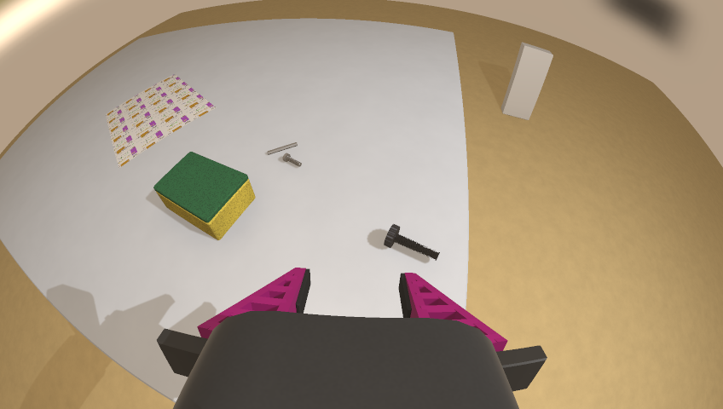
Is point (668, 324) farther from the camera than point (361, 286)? yes
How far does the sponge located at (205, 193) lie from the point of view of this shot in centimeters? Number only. 29.1
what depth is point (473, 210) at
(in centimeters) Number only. 114.0
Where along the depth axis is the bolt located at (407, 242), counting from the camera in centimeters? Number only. 28.7
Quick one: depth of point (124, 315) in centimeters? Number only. 23.1
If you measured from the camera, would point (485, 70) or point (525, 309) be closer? point (525, 309)
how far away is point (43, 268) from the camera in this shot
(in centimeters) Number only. 24.7
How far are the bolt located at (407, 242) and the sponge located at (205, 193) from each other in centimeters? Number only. 22.1
